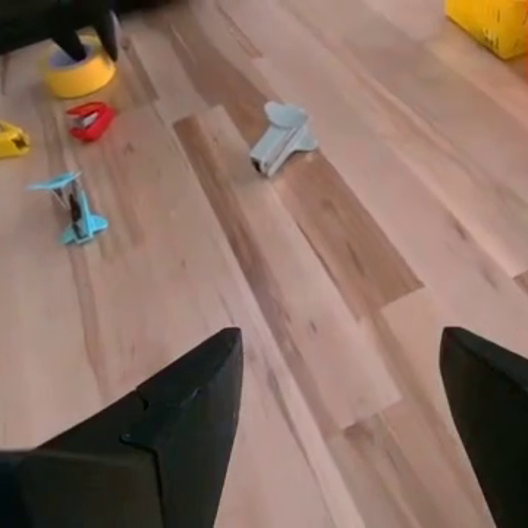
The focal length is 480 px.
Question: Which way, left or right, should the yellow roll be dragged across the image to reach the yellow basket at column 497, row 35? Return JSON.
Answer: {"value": "right"}

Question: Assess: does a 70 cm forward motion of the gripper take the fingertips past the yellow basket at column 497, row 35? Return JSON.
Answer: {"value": true}

